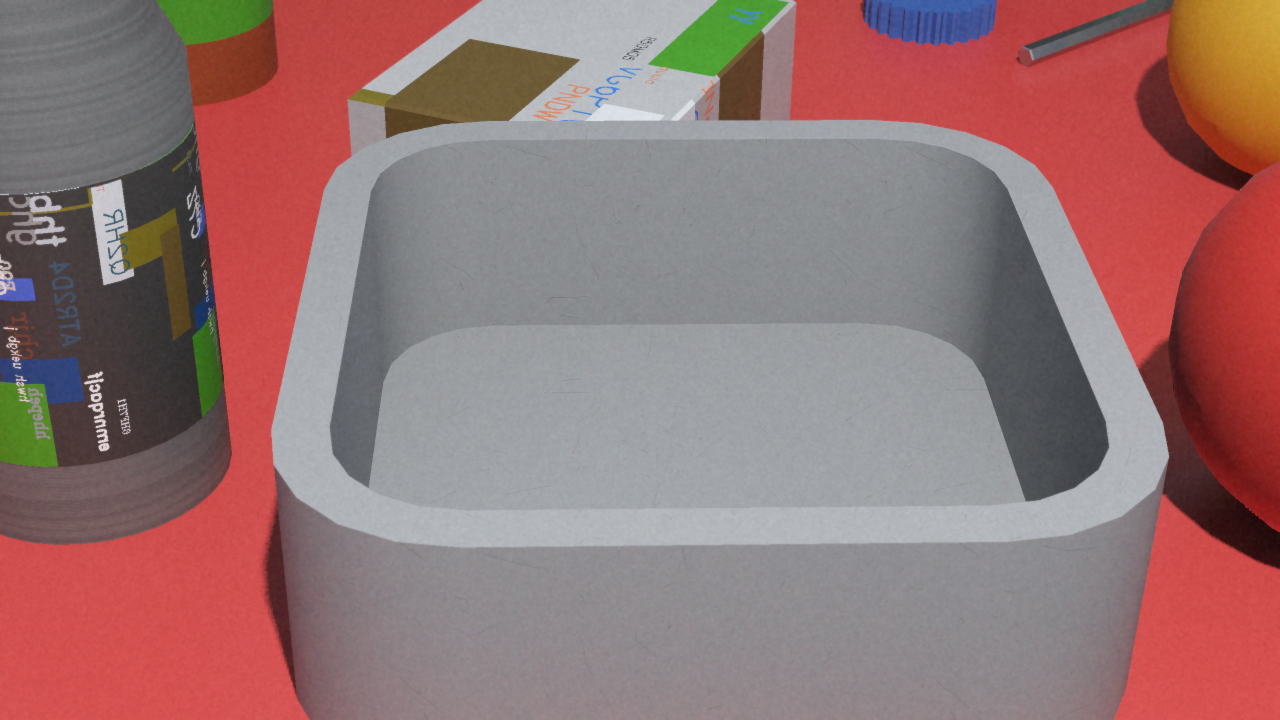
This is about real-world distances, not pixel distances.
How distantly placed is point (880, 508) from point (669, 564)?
0.029m

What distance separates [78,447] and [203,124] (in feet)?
0.514

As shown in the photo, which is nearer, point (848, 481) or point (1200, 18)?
point (848, 481)

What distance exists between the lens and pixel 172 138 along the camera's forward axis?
11.58 inches

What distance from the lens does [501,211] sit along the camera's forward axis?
355 mm

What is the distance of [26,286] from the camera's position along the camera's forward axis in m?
0.290

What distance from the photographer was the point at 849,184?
13.98 inches

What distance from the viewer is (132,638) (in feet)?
0.969

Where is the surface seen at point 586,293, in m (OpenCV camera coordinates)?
(-0.010, -0.012, 0.365)

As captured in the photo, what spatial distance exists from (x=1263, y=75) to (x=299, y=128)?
206 millimetres

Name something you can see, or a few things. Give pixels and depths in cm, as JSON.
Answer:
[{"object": "tray", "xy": [708, 390], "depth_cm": 35.0}]

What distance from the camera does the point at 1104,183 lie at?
428 mm

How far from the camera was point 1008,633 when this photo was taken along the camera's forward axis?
0.850 feet

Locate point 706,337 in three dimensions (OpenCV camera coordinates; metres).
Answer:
(0.012, -0.004, 0.365)

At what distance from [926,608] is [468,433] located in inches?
4.19

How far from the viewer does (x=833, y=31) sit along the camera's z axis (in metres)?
0.498

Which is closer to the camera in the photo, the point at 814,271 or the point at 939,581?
the point at 939,581

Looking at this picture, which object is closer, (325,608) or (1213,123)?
(325,608)
